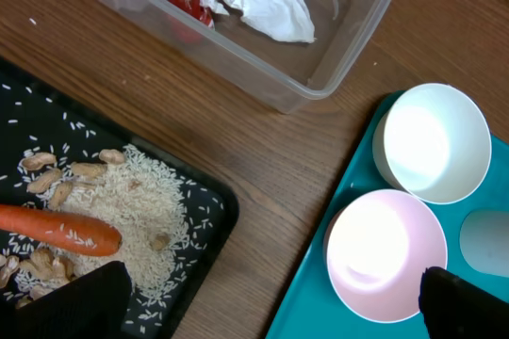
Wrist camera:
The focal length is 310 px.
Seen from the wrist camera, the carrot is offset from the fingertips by 197 mm left.
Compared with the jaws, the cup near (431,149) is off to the right.
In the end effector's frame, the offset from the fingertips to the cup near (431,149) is 176 mm right, 59 mm down and 252 mm forward.
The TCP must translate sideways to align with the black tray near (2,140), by 241 mm left.
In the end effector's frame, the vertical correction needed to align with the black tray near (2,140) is 21 mm down.
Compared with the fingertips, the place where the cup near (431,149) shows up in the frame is higher.
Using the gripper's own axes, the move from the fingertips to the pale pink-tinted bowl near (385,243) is 115 mm right, 140 mm down and 187 mm forward.
